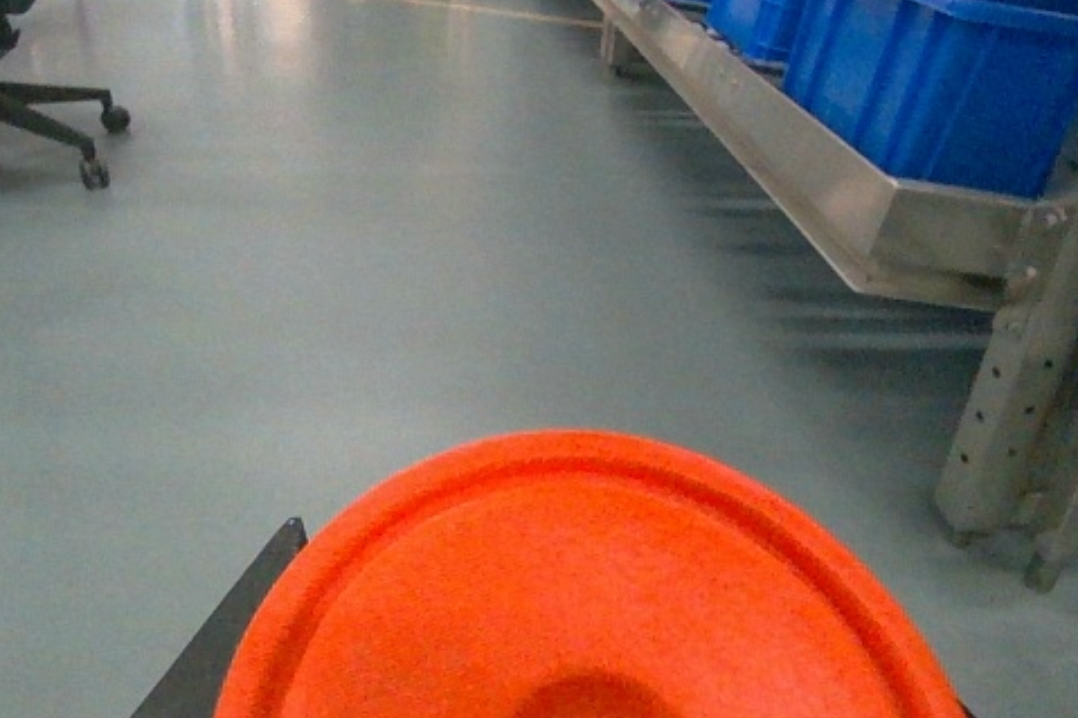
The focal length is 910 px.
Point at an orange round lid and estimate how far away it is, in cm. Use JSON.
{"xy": [604, 694], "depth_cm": 6.6}
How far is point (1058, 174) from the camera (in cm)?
75.7
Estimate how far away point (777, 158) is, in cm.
103.6
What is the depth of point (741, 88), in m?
1.155
